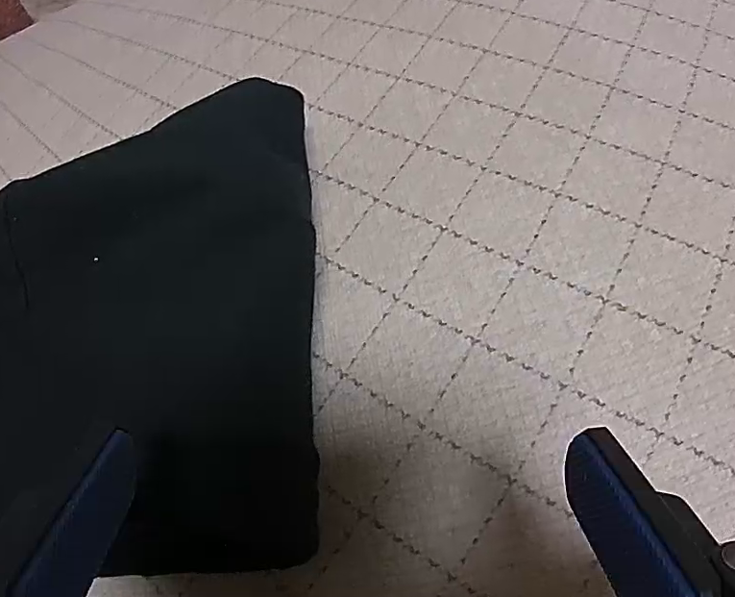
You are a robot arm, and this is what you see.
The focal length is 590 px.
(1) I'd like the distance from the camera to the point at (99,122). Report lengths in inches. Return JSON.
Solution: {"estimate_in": 13.3}
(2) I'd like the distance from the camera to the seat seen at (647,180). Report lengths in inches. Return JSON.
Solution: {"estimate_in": 8.1}
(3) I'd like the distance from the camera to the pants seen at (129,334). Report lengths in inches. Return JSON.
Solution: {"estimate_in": 6.9}
